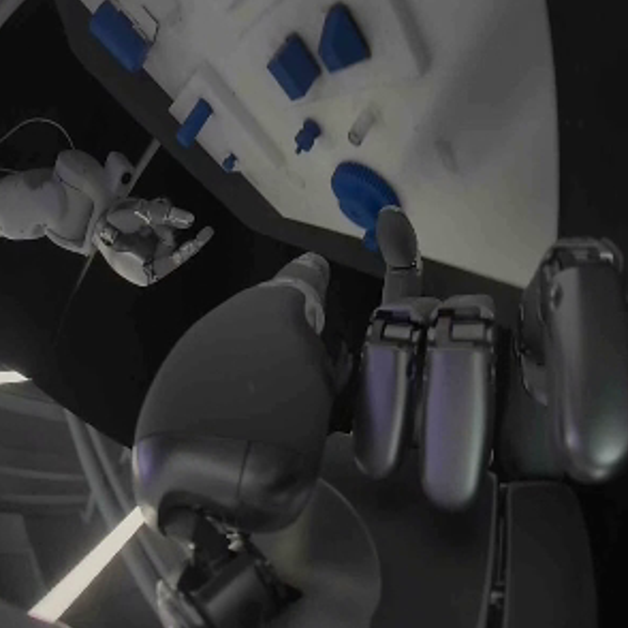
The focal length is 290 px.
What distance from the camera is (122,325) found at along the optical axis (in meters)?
1.109

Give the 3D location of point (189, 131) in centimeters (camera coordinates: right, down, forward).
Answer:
(-11.5, -12.8, 22.6)

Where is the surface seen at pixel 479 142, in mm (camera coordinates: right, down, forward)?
(80, -66, 115)

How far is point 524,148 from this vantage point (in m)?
0.099

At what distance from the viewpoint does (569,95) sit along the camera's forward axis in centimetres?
7.0

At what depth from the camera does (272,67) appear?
12.3cm

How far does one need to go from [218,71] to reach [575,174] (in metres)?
0.252

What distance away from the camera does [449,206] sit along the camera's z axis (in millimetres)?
169

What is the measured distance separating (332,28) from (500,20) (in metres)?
0.065

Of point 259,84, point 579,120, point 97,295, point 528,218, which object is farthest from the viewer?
point 97,295

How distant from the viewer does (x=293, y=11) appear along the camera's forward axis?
0.105 m

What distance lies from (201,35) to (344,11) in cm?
14.2

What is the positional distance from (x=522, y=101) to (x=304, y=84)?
10.4cm

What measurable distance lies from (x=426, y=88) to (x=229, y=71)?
0.520 feet

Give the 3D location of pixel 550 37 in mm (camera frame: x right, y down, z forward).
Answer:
(81, -75, 59)

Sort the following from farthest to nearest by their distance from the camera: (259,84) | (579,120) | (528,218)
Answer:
(259,84), (528,218), (579,120)

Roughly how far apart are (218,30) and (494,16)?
17.4 centimetres

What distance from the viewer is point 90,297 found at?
1.033 metres

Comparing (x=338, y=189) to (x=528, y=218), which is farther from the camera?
(x=338, y=189)

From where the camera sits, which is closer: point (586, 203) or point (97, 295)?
point (586, 203)

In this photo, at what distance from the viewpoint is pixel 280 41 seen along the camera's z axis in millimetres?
126

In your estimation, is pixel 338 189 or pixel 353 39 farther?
pixel 338 189

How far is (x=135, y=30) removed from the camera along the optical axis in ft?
0.610
